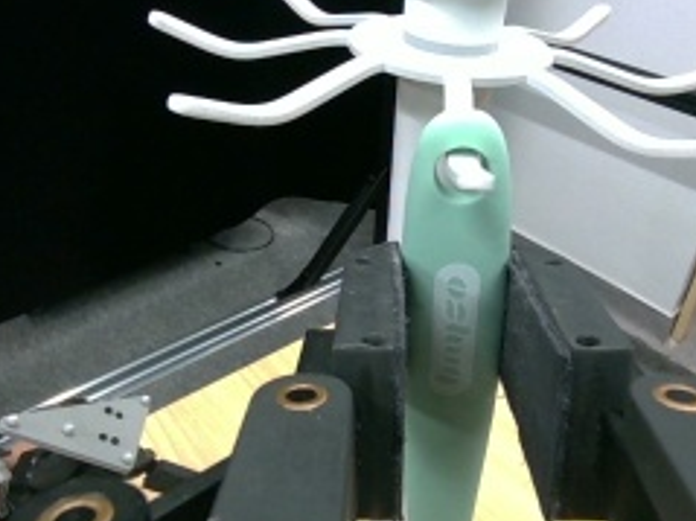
The point at (650, 33) sits 1.31 m from the camera.
From the viewpoint of this photo, the mint-green handle near (452, 269) is 0.10 m away.
In terms of distance to the camera, between the point at (260, 280) and the point at (30, 222) the larger belongs to the point at (260, 280).
The actual distance between the mint-green handle near (452, 269) and the point at (74, 452) is close to 0.32 m.
From the viewpoint of this photo, the point at (167, 347) is 1.53 m away.
The point at (80, 341) sits 1.54 m from the camera.
Seen from the camera, of the point at (74, 452) and the point at (36, 257) the further one is the point at (36, 257).
From the point at (260, 280) to the point at (80, 341) it is 0.47 m.
